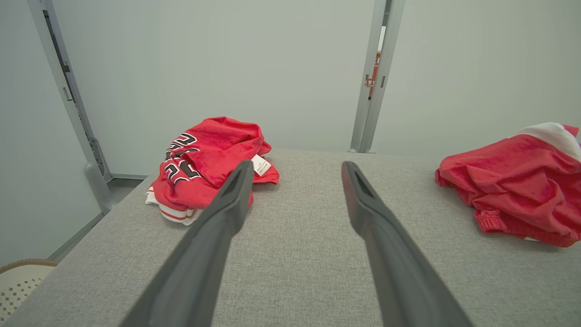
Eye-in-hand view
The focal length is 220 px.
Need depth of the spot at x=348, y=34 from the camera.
63.9 cm.

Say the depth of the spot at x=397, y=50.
65.7 cm.

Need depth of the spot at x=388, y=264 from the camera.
6.2 cm.

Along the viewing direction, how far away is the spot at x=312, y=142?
79.5 cm.

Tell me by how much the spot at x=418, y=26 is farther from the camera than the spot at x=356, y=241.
36.2 cm.

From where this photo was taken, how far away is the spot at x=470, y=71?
67.2 cm.

